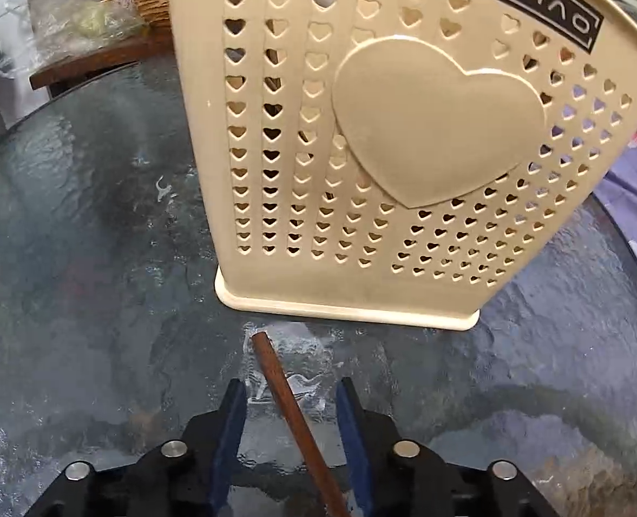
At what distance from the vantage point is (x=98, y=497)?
0.051m

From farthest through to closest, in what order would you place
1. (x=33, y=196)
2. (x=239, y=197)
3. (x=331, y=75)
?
(x=33, y=196), (x=239, y=197), (x=331, y=75)

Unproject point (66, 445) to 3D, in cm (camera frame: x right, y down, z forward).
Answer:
(-10.7, 7.6, 9.3)

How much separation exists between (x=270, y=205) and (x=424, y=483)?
88 mm

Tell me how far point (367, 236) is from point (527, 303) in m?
0.140

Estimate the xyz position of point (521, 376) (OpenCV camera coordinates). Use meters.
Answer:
(0.111, 0.059, 0.147)

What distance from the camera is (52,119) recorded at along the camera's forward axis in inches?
10.52

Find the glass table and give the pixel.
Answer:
[50, 290]

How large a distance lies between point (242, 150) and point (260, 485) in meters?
0.115

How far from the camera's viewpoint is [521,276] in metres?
0.194

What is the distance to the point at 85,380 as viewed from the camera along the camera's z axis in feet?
0.375

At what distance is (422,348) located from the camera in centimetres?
15.0

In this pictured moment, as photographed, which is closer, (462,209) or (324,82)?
(324,82)

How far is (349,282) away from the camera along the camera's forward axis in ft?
0.433

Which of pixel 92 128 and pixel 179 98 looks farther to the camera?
pixel 179 98

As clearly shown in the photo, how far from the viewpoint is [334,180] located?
0.298 ft

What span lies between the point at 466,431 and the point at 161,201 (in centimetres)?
21.2

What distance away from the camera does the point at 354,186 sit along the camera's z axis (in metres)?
0.092
